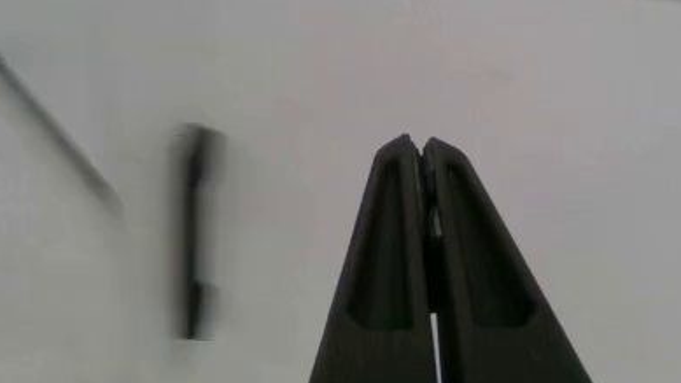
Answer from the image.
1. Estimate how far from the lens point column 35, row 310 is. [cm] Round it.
107 centimetres
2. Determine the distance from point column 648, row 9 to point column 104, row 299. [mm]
1047 millimetres
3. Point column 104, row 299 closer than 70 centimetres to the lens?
No
